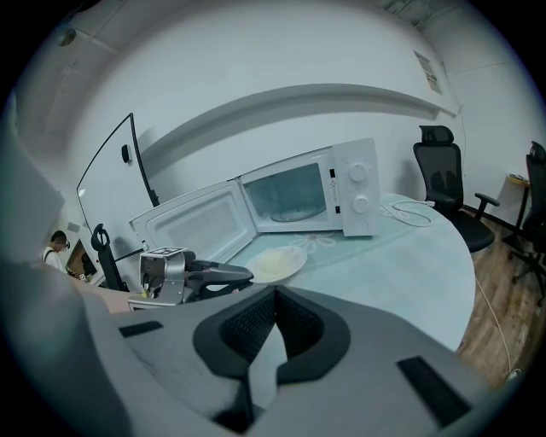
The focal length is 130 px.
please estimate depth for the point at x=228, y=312 The camera is 6.1 cm from the point at x=228, y=312.
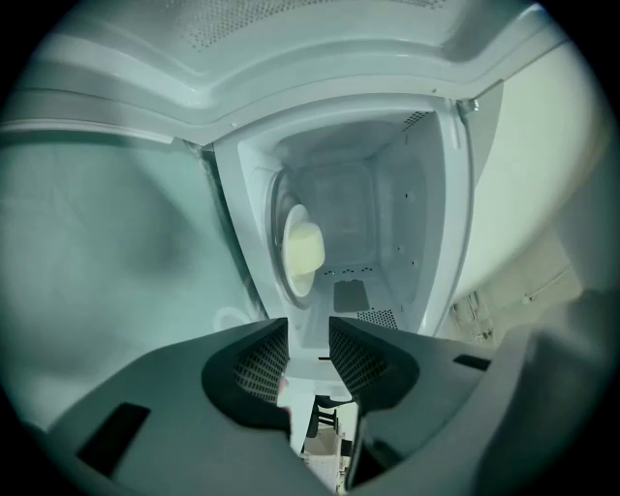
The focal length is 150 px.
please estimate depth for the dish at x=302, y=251 The camera is 17.6 cm from the dish at x=302, y=251.
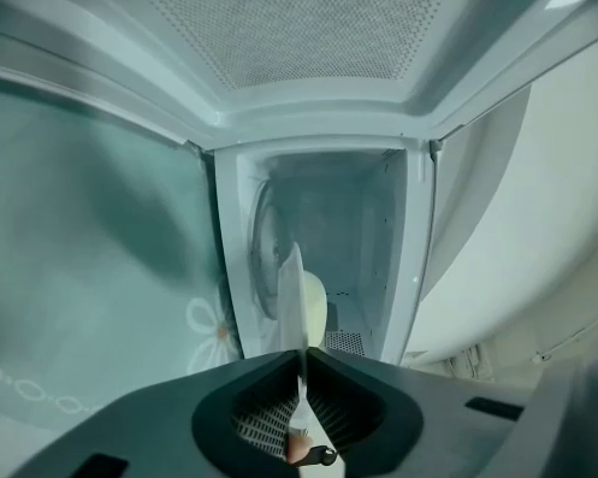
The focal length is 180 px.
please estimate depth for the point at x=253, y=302 The camera is 22.2 cm from the point at x=253, y=302.
